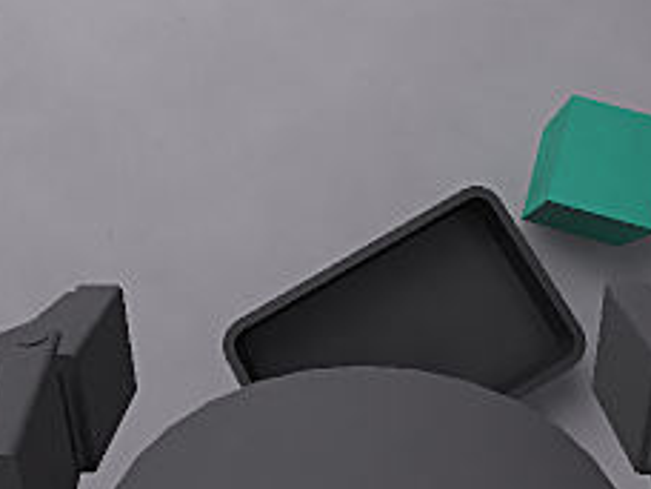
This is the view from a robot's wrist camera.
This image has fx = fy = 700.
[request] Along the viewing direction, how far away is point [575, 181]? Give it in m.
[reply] 0.288 m
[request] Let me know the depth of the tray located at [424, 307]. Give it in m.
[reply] 0.328 m
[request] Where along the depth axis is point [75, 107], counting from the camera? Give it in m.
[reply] 0.353 m
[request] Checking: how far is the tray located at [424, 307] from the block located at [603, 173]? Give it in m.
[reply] 0.100 m
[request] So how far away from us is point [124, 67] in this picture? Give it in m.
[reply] 0.355 m
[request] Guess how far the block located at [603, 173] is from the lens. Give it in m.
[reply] 0.288 m
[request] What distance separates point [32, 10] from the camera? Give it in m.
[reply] 0.361 m
